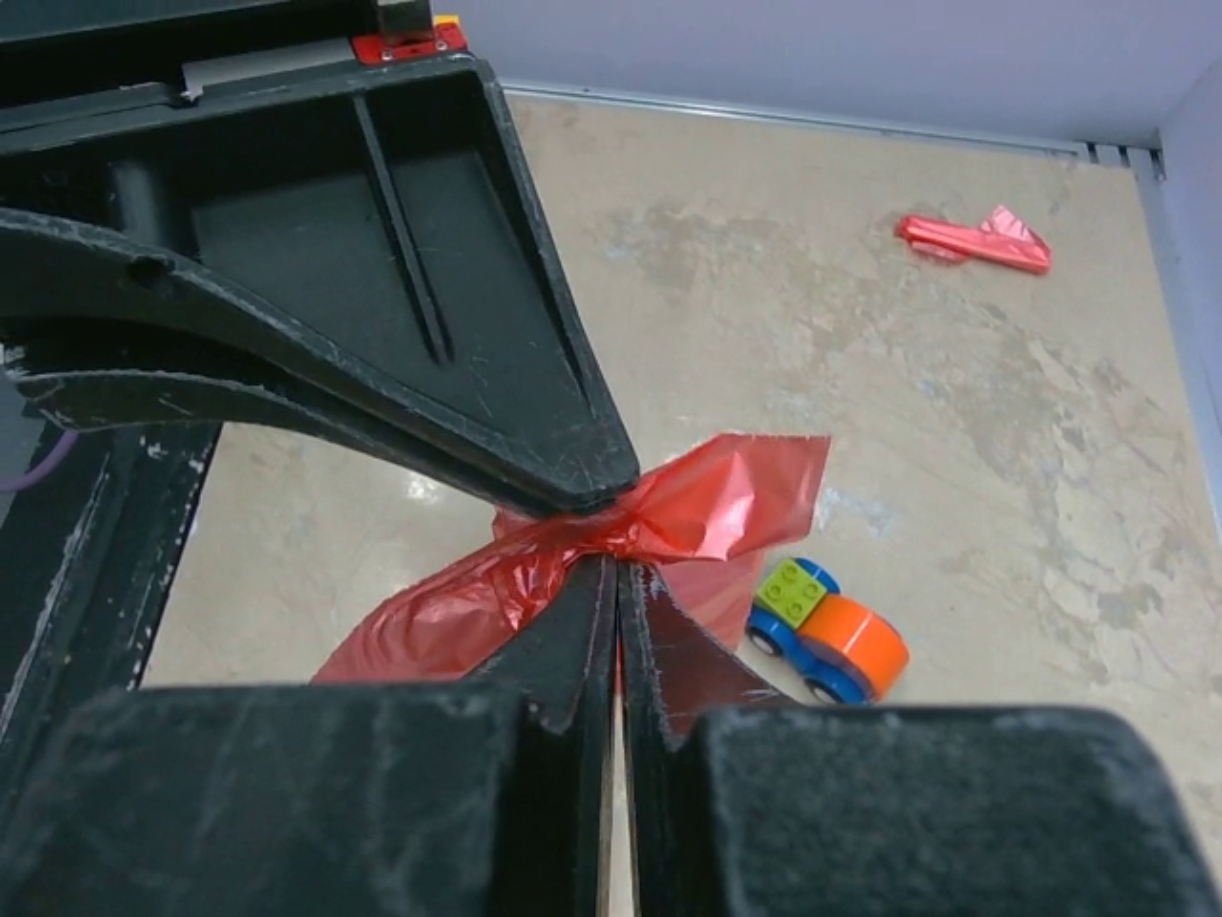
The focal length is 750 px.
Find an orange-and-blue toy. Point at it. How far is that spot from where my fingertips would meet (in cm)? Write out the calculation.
Where the fingertips would meet: at (618, 560), depth ≈ 14.9 cm
Orange-and-blue toy: at (842, 648), depth ≈ 42.8 cm
Forward = object depth − fingertip depth = 42.8 − 14.9 = 27.9 cm
Right of the fingertips ≈ 12.5 cm
Down from the fingertips ≈ 8.4 cm
Total distance = √(forward² + right² + down²) = √(27.9² + 12.5² + 8.4²) = 31.7 cm
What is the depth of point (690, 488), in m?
0.131
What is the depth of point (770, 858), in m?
0.029
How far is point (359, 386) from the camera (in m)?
0.122
